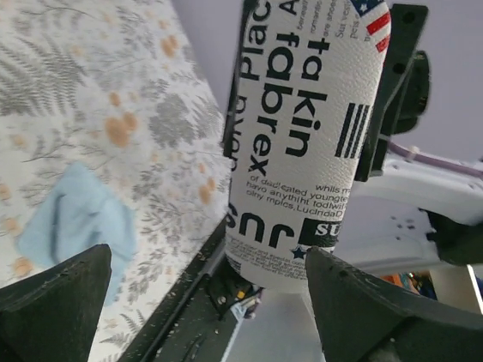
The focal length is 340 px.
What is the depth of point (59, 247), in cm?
36.0
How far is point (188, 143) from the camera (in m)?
0.644
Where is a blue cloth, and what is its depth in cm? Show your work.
Location: (81, 216)
Opposite edges: (42, 203), (130, 260)
Size in the image = sqrt((130 - 42)^2 + (260 - 203)^2) = 105 px
Real size: about 13.3 cm
Depth = focal length * real size / size in the image = 340 * 13.3 / 105 = 43.1 cm
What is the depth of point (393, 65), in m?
0.210
